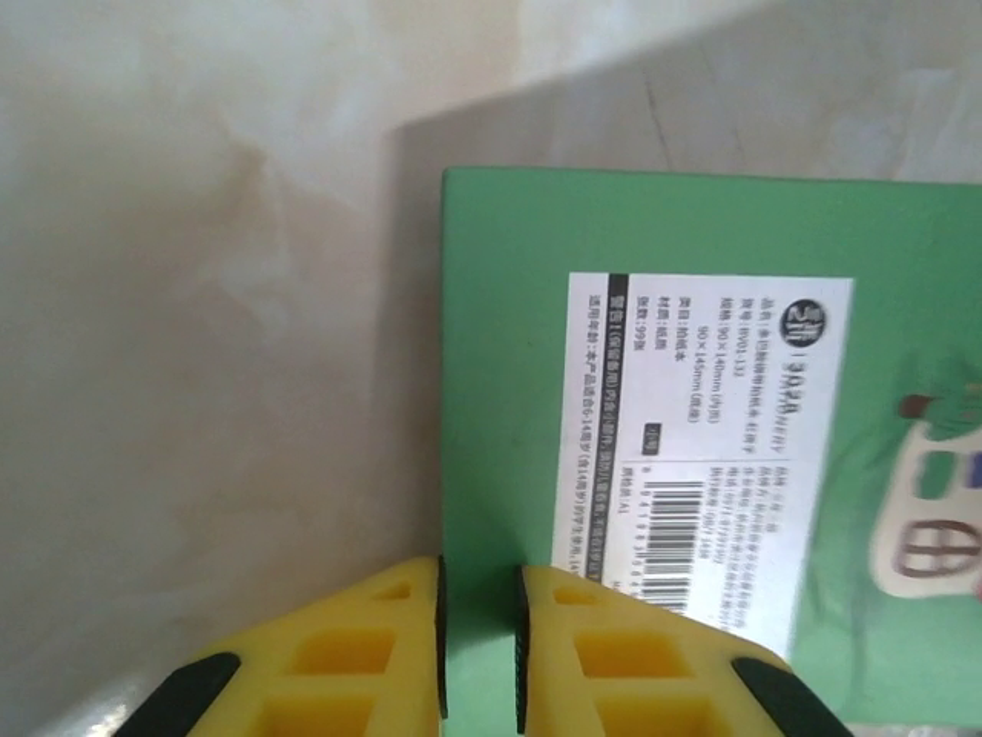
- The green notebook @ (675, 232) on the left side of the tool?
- No
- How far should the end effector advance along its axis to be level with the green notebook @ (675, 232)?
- About 1.1 centimeters
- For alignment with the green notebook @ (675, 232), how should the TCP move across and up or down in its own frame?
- Right by 2.5 centimeters, up by 5.4 centimeters
